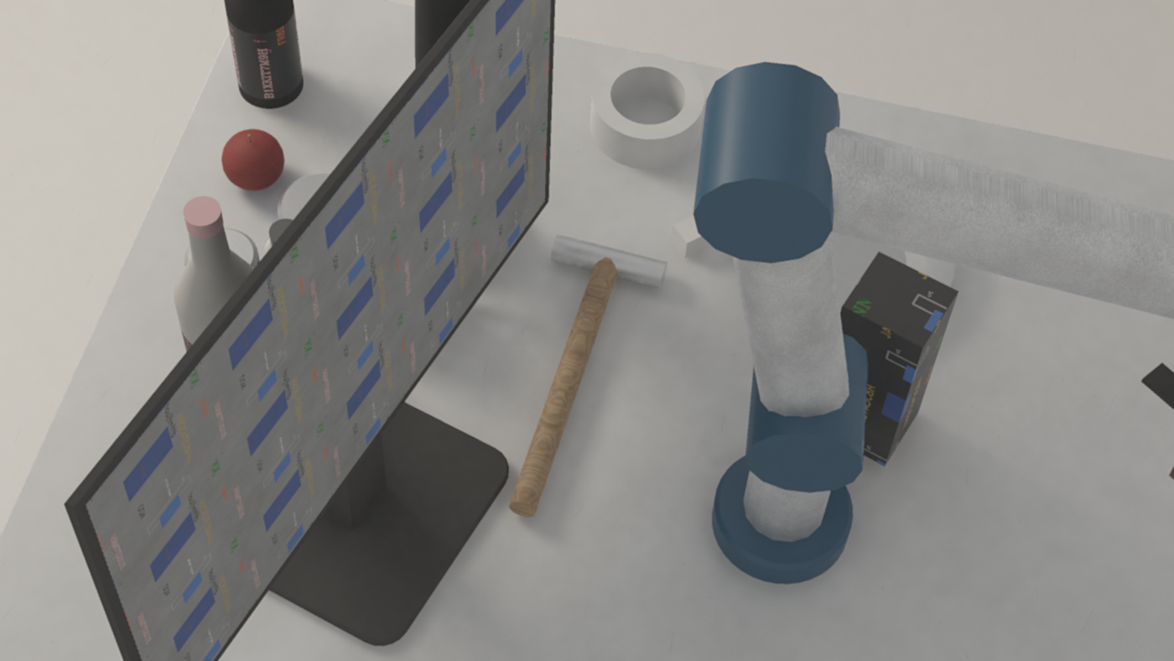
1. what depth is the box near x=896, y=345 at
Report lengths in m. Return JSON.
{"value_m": 1.69}
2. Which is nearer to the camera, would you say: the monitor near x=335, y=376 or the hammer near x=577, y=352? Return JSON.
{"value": "monitor"}
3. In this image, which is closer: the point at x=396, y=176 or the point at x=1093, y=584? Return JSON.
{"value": "point at x=396, y=176"}
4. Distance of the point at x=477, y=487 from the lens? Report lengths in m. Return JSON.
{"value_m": 1.80}
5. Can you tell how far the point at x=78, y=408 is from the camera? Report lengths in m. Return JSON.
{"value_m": 1.84}
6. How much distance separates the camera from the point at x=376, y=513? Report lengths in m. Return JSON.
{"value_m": 1.78}
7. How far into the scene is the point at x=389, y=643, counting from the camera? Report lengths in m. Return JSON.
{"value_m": 1.72}
